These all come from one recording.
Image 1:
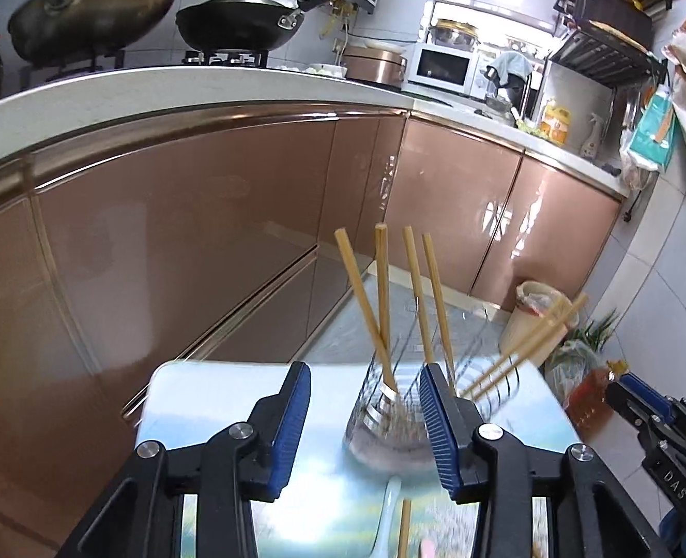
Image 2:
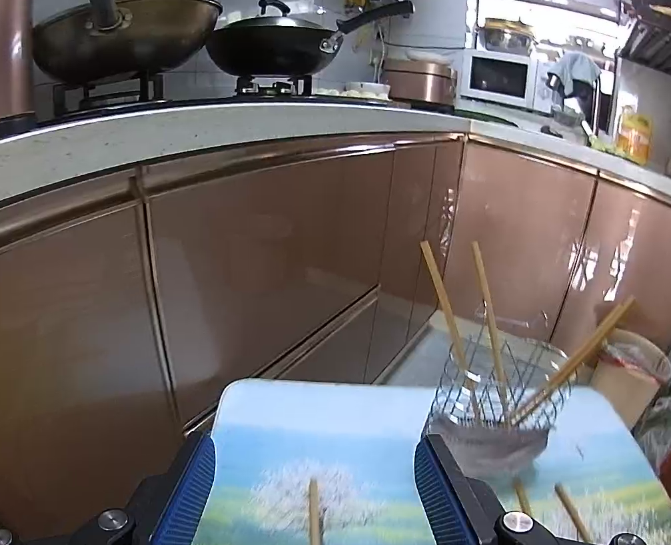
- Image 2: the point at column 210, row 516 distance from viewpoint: 33.4 cm
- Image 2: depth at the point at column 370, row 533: 33.7 cm
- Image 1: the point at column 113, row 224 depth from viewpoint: 25.4 cm
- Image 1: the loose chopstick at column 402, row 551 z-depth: 22.4 cm
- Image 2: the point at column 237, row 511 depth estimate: 34.4 cm
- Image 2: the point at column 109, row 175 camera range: 31.0 cm
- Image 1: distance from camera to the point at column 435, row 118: 103.0 cm
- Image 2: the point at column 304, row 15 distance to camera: 126.2 cm
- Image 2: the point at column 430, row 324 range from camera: 156.9 cm
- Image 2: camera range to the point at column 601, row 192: 108.0 cm
